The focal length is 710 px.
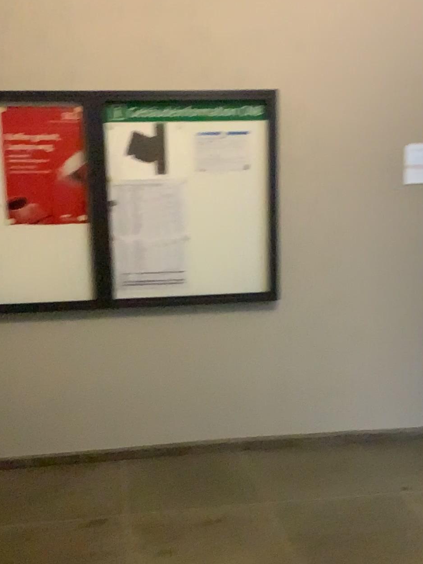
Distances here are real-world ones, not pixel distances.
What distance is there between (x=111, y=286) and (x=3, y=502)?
1.23 metres

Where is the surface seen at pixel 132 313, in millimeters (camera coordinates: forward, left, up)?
(3918, 436, -171)

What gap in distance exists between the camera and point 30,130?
373 centimetres

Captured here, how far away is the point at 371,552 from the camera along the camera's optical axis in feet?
9.39

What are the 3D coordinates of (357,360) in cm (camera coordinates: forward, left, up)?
(413, -85, -45)

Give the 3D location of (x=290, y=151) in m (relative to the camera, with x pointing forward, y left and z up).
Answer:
(3.92, -0.43, 0.71)

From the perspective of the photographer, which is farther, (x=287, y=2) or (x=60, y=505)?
(x=287, y=2)

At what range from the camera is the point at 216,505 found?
3.36m

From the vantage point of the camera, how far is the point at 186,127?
3.83 metres

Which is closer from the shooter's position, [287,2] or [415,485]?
[415,485]

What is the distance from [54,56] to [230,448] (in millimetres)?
2319

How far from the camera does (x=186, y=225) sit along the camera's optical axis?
3897 millimetres

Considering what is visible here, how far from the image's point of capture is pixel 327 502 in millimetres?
3348

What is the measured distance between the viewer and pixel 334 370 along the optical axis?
13.5 feet

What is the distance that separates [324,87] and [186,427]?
2028mm

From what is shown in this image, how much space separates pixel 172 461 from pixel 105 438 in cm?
41

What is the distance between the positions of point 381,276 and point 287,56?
1310 millimetres

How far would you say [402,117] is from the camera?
3973mm

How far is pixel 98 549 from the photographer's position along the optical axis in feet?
9.68

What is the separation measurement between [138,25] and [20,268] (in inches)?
55.1
